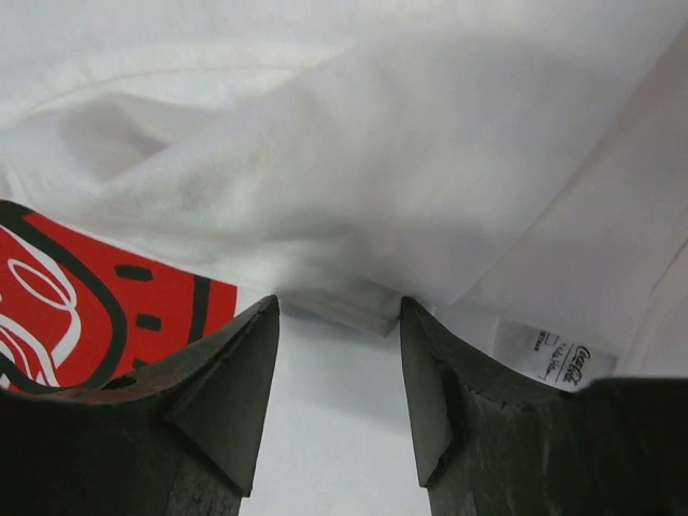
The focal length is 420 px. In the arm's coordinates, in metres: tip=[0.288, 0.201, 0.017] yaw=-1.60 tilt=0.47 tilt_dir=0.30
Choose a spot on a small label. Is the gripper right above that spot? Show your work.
Small label: pixel (564, 364)
Where the gripper would land: (338, 306)
Offset right in the picture ≈ 0.082 m
Offset up in the picture ≈ -0.021 m
Picture right, in the arm's axes = (cos(yaw), sin(yaw)) = (cos(-1.60), sin(-1.60)) = (-0.029, -1.000)
Picture up, in the arm's axes = (-sin(yaw), cos(yaw)) = (1.000, -0.029)
Move = offset right × picture right + offset up × picture up = 0.082 × (-0.029, -1.000) + (-0.021) × (1.000, -0.029) = (-0.023, -0.081) m
New position = tip + move = (0.288, 0.201) + (-0.023, -0.081) = (0.265, 0.120) m
Length of the move = √((-0.023)² + (-0.081)²) = 0.084 m
Lined up (within 0.02 m)? 0.084 ≥ 0.02, so no
